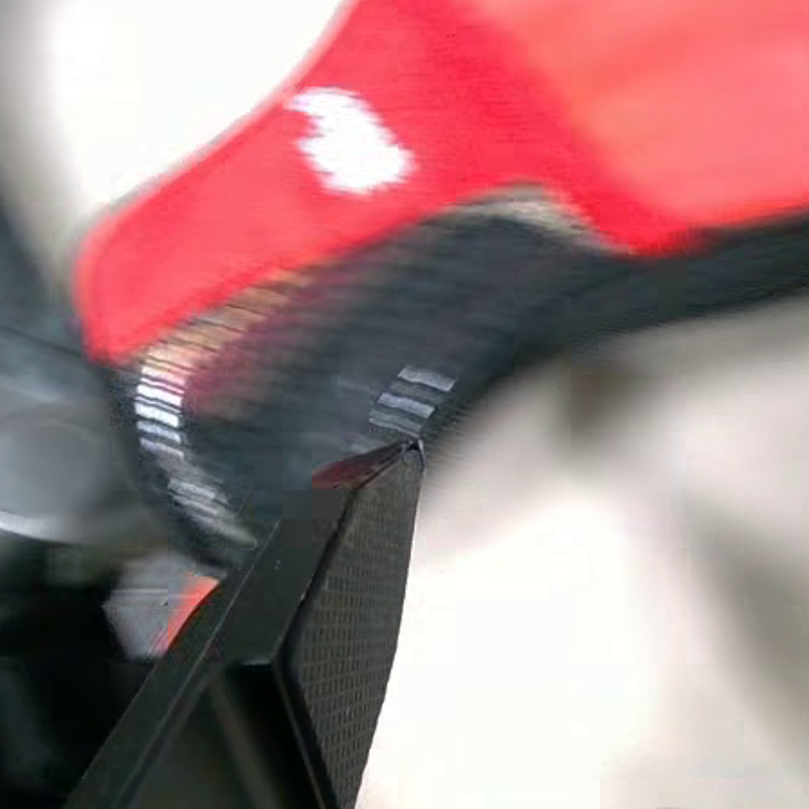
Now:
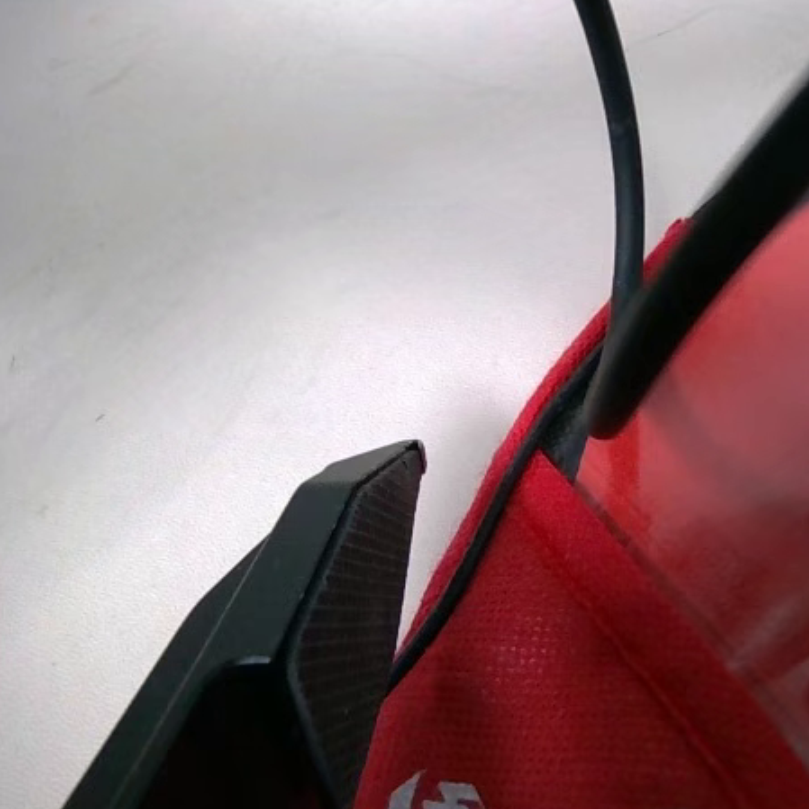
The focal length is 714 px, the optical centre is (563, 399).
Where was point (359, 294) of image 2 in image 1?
out of view
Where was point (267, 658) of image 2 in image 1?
on the gripper
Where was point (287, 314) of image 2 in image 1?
out of view
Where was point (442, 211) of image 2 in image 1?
out of view
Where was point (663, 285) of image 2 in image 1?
out of view
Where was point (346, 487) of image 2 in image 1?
on the gripper
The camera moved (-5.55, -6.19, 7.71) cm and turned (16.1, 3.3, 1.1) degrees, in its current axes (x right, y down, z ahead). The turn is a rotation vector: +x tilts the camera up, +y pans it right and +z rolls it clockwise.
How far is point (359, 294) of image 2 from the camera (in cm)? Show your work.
In image 1: out of view, so can't triangulate
Depth by eye: about 16.5 cm
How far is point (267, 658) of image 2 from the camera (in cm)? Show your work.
In image 1: it moves with the camera, so can't triangulate
Depth by eye: about 5.8 cm
